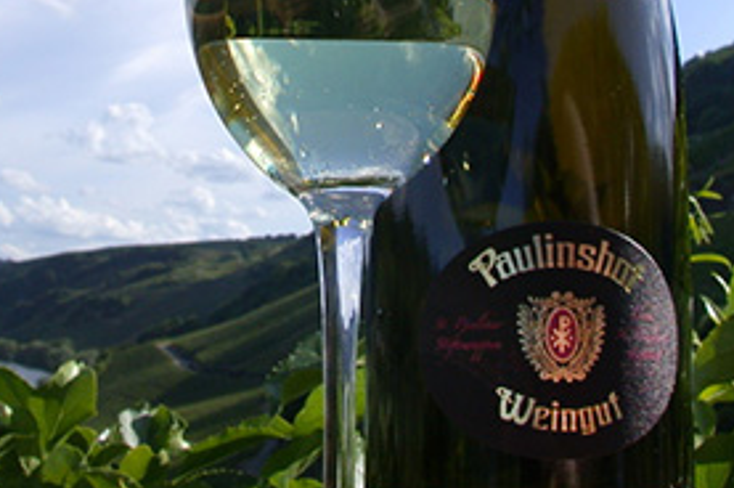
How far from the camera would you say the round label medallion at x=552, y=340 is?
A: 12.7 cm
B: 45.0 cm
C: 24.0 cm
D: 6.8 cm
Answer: B
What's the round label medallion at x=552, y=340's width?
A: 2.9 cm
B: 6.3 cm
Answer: B
